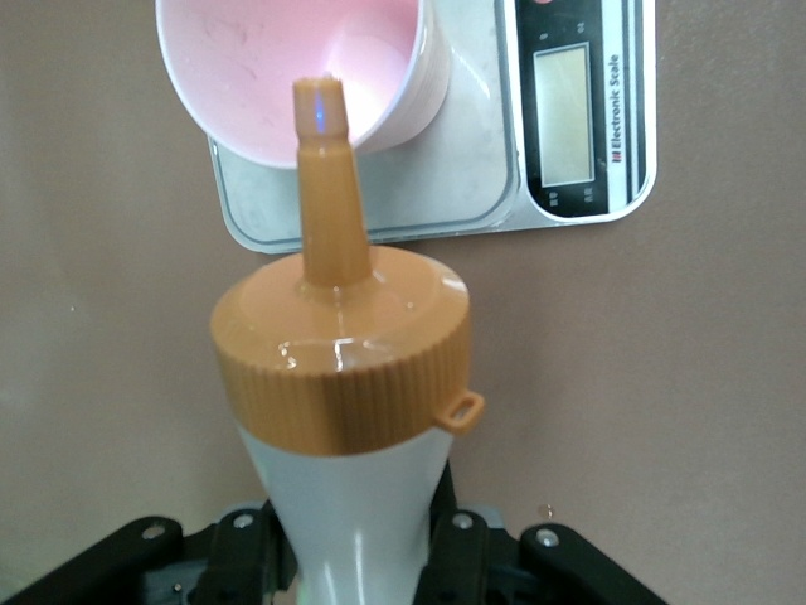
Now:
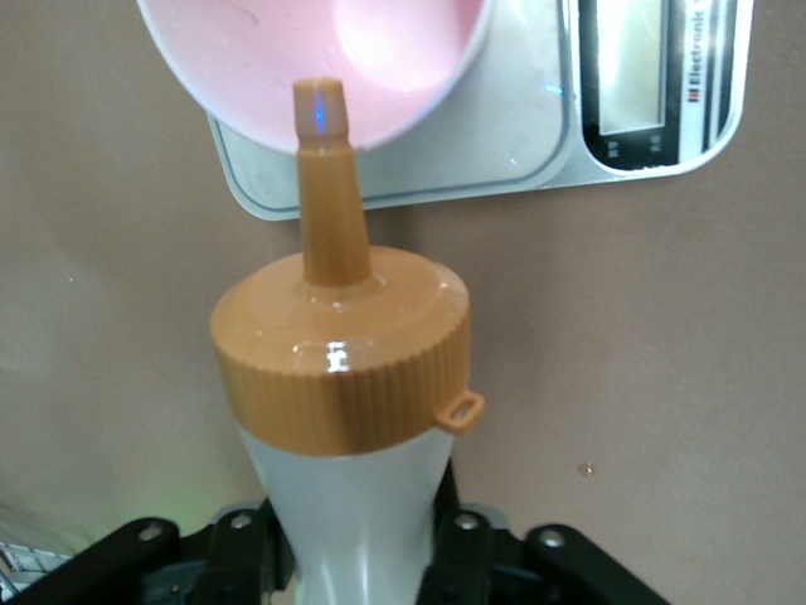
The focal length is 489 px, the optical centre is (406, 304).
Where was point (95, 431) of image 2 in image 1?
[69, 464]
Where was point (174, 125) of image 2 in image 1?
[183, 171]
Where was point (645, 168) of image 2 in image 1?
[581, 216]
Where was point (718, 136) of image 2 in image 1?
[639, 191]
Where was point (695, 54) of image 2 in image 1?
[615, 124]
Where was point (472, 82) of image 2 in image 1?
[432, 136]
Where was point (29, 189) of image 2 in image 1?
[46, 224]
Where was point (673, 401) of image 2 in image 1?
[623, 439]
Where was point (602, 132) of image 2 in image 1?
[544, 185]
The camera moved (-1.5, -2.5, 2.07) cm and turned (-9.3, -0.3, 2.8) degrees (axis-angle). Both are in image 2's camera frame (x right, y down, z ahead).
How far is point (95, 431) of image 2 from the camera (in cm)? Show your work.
Same point in image 1: (69, 464)
Lens distortion: small
With the camera's turn undone = (69, 464) rotated by (9.3, 0.3, -2.8) degrees = (92, 395)
Disparity in y = 395 - 431 = -36 px
Pixels from centre = 395 - 304 = 91 px
Depth = (focal length · move down - pixels from centre · move ahead) / disparity = (489 · (-2.5) - 91 · 2.07) / (-36) = (-1222.5 - 188.37) / (-36) = -1410.87 / (-36) = 39.2 cm
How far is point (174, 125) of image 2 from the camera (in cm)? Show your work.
Same point in image 1: (183, 171)
Lens distortion: small
With the camera's turn undone = (183, 171) rotated by (9.3, 0.3, -2.8) degrees = (165, 93)
Disparity in y = 93 - 125 = -32 px
Pixels from centre = 93 - 304 = -211 px
Depth = (focal length · move down - pixels from centre · move ahead) / disparity = (489 · (-2.5) - (-211) · 2.07) / (-32) = (-1222.5 - (-436.77)) / (-32) = -785.73 / (-32) = 24.6 cm
